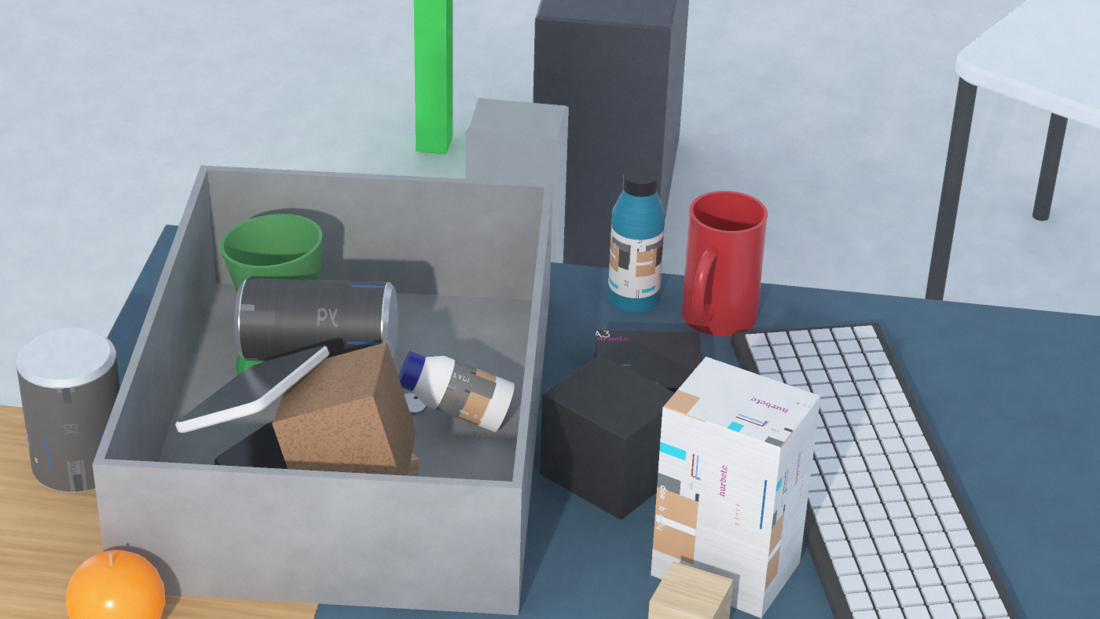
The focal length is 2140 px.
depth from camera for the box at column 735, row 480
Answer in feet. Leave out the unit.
4.9
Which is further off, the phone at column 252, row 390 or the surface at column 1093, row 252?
surface at column 1093, row 252
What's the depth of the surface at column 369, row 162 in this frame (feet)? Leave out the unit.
12.1
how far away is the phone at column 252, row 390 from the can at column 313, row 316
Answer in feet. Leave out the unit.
0.5
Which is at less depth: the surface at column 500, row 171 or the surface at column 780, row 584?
surface at column 780, row 584
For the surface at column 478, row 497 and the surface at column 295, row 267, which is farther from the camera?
surface at column 295, row 267
